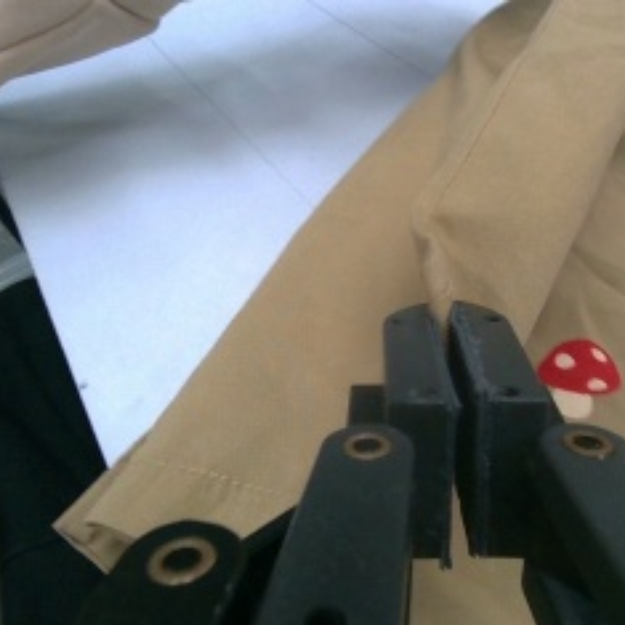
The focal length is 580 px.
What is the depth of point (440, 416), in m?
0.08
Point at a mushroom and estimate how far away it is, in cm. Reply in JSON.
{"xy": [578, 371], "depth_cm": 17.7}
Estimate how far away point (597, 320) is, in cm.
18.6
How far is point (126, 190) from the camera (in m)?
0.27
